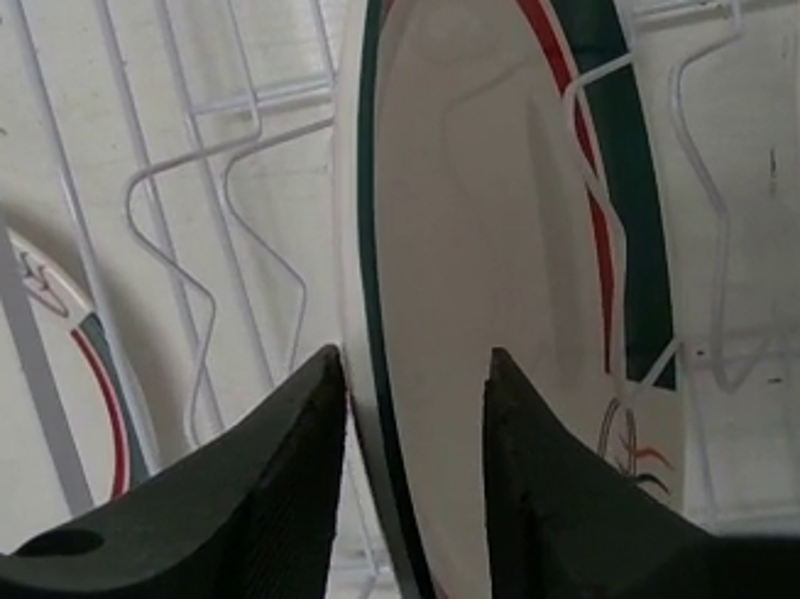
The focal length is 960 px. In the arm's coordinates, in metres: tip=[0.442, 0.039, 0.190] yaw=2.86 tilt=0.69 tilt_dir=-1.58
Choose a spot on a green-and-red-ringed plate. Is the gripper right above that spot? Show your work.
Green-and-red-ringed plate: pixel (478, 103)
Spot straight below the gripper: (412, 370)
Gap right in the picture ~ -0.001 m
Gap up in the picture ~ 0.038 m
Picture right, in the arm's axes = (cos(yaw), sin(yaw)) = (cos(2.86), sin(2.86)) = (-0.961, 0.278)
Picture up, in the arm's axes = (-sin(yaw), cos(yaw)) = (-0.278, -0.961)
Move = gap right * picture right + gap up * picture up = -0.001 * (-0.961, 0.278) + 0.038 * (-0.278, -0.961) = (-0.010, -0.037) m
Target = tip + move = (0.442, 0.039) + (-0.010, -0.037) = (0.432, 0.002) m
Distance to move = sqrt((-0.010)**2 + (-0.037)**2) = 0.038 m
Lined up (within 0.02 m)? 0.038 >= 0.02, so no
